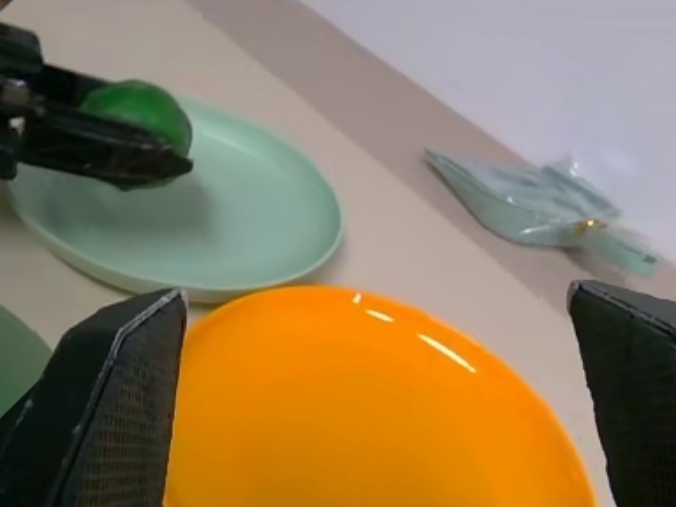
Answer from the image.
Query: Looking at this photo, what's the depth of the spot at <405, 407>?
Result: 33.6 centimetres.
Query: What's the camera depth reading for the spot at <396, 474>?
Result: 30.1 centimetres.
Query: How far back from the lens is the spot at <657, 314>?
Result: 8.3 centimetres.
Query: am i right that the spot at <492, 154> is further from camera than the spot at <382, 448>
Yes or no?
Result: Yes.
Query: Looking at this photo, what's the depth of the spot at <342, 323>?
Result: 36.2 centimetres.
Query: Compute the norm of the vector from the spot at <657, 314> to the spot at <396, 474>.
Result: 23.6 centimetres.
Query: How much distance separates the camera from the spot at <175, 113>?
Result: 33.5 centimetres.
